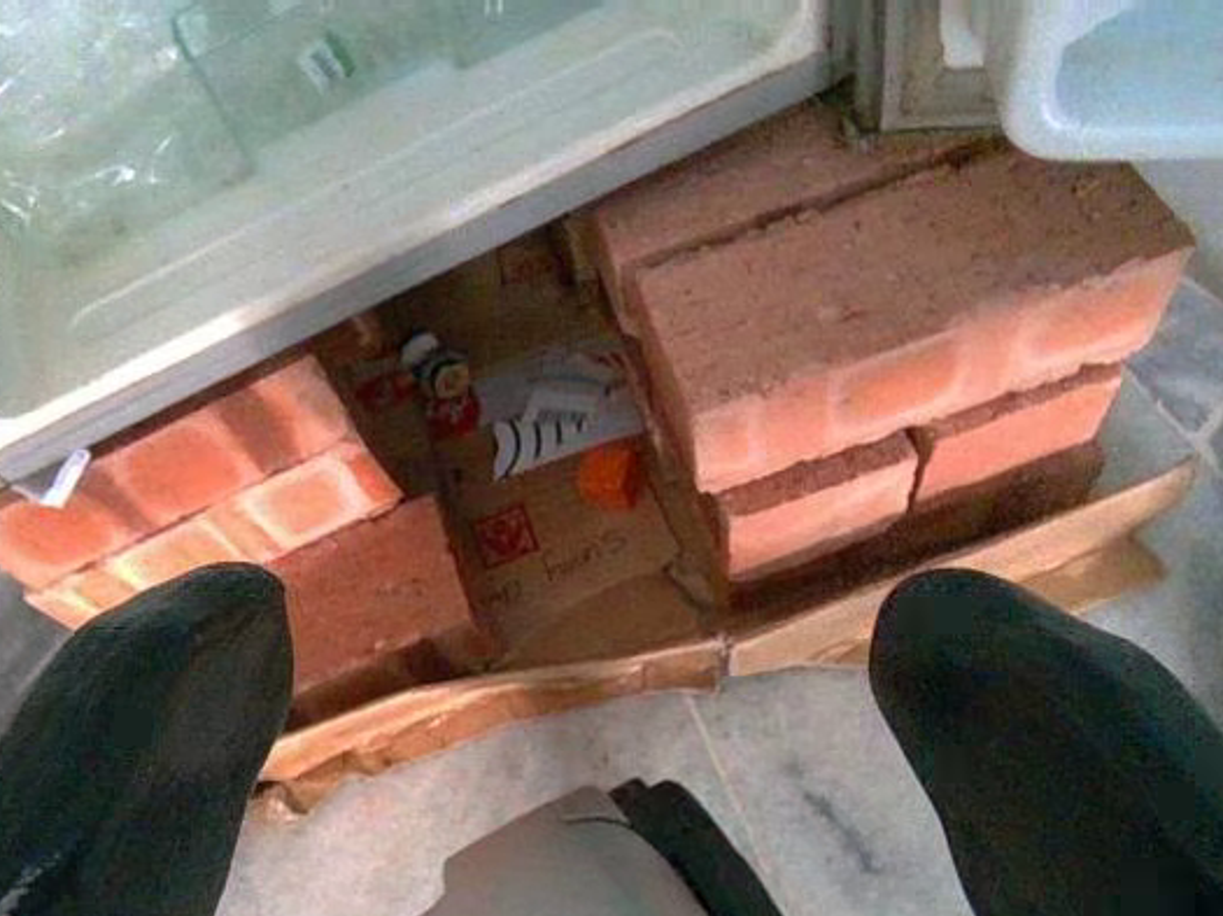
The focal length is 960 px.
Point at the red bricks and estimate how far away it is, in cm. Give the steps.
Pixel: (874, 301)
Endpoints: (878, 189), (951, 413)
Apparent size = √((951 − 878)² + (413 − 189)²) = 236 px
Actual size ≈ 9.9 cm
Distance from the camera = focal length × actual size ÷ apparent size = 960 × 9.9 ÷ 236 = 40.3 cm
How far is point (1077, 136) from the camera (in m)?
0.264
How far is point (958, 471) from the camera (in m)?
0.439
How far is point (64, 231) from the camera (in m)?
0.427
